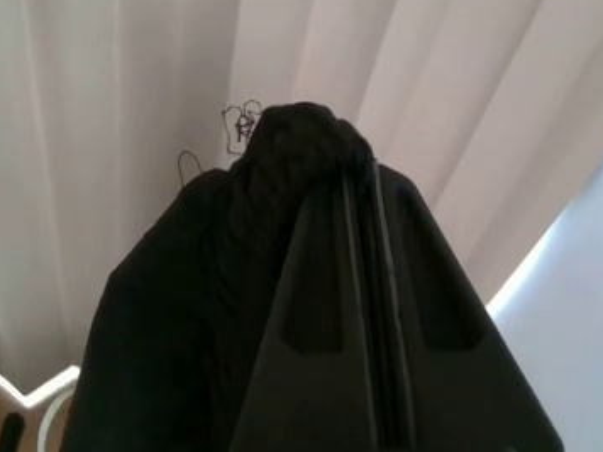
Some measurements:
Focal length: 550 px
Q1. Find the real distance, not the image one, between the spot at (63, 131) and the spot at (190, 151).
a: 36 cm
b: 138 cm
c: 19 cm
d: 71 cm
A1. c: 19 cm

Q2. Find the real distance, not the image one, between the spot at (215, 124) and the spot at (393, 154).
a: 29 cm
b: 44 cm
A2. a: 29 cm

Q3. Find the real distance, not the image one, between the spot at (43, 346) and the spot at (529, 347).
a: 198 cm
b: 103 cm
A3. b: 103 cm

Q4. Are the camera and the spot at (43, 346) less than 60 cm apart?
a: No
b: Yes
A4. a: No

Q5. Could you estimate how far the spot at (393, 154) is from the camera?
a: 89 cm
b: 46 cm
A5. a: 89 cm

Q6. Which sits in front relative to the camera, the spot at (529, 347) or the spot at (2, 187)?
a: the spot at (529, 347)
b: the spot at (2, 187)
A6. b: the spot at (2, 187)

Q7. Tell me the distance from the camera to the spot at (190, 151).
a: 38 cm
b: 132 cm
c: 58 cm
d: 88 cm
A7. d: 88 cm

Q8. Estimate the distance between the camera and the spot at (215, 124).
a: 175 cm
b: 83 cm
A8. b: 83 cm

